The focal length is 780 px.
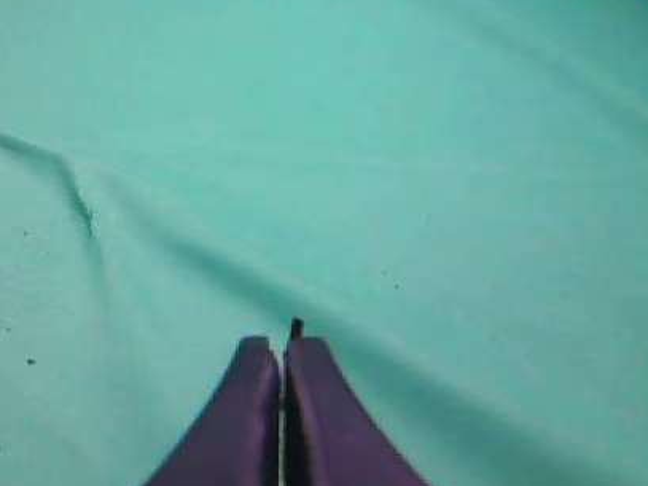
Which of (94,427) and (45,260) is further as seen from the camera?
(45,260)

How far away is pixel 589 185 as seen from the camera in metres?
0.383

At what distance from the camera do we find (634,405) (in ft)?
0.945

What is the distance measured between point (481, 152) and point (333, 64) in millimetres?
115

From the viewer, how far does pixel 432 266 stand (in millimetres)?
335

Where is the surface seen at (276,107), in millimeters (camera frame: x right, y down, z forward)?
(-26, -74, 424)

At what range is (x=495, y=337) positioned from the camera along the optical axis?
30.8cm

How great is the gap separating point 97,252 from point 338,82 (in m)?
0.185

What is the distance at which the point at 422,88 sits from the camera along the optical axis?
1.465 feet

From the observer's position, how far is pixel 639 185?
0.385 metres

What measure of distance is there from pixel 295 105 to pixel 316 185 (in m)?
0.073

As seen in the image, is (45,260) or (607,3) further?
(607,3)

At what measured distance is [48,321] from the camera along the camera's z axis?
30.1 cm

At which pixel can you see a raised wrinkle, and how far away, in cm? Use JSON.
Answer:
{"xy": [42, 164], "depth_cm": 37.4}

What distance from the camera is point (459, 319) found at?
1.027 feet

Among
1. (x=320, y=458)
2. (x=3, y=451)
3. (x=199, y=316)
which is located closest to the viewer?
(x=320, y=458)

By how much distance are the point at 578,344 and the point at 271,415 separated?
236 mm

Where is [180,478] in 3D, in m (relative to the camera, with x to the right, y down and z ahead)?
(-0.014, 0.023, 0.080)
